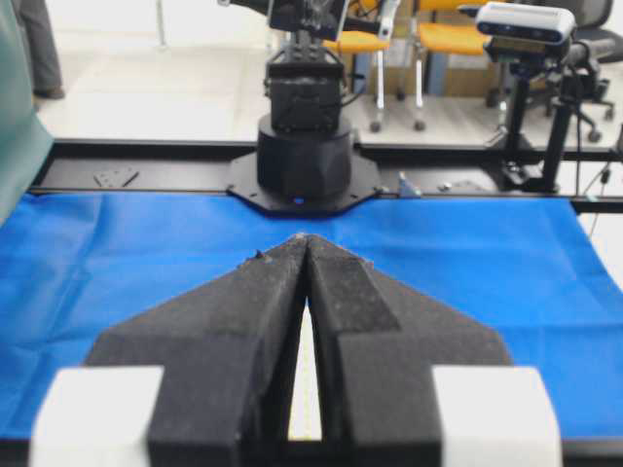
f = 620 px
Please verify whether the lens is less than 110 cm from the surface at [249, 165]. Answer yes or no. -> Yes.
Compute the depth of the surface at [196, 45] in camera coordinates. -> Approximately 411 cm.
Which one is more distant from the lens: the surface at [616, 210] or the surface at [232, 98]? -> The surface at [232, 98].
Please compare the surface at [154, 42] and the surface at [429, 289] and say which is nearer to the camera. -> The surface at [429, 289].
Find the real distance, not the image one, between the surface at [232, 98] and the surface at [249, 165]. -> Approximately 263 cm.
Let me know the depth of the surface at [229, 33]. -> Approximately 404 cm.
